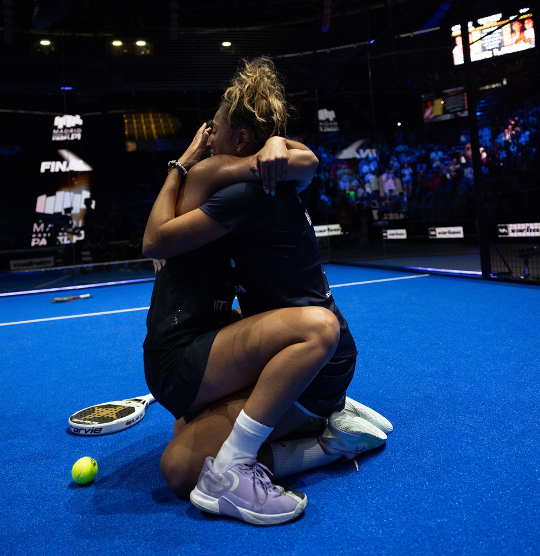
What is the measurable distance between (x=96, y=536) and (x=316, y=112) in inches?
341

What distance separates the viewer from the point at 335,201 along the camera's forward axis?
29.9 ft

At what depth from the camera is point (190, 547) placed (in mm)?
1353

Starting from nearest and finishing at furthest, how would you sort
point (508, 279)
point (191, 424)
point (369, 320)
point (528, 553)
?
point (528, 553) < point (191, 424) < point (369, 320) < point (508, 279)

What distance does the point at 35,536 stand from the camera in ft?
4.77

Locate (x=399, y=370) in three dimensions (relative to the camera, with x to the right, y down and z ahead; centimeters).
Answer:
(69, 49, 276)

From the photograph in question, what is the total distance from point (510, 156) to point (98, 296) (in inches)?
210

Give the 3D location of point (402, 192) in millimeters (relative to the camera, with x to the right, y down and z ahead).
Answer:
(1937, -1243, 7594)

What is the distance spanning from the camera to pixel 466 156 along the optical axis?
6.58 m

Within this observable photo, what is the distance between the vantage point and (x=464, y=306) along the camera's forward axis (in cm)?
428

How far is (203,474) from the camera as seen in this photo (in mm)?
1538

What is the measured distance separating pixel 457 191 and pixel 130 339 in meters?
4.85

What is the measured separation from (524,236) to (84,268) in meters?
6.78

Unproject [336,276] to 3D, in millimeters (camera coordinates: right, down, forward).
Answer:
(955, -27, 7500)

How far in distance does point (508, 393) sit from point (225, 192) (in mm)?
1565

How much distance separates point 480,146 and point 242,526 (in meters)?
5.03

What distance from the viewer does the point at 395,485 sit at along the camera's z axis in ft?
5.20

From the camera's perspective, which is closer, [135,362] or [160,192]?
[160,192]

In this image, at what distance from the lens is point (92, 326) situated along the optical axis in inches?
185

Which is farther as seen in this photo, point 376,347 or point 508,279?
point 508,279

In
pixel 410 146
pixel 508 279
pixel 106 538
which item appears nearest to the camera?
pixel 106 538

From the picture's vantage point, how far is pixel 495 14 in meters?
4.95
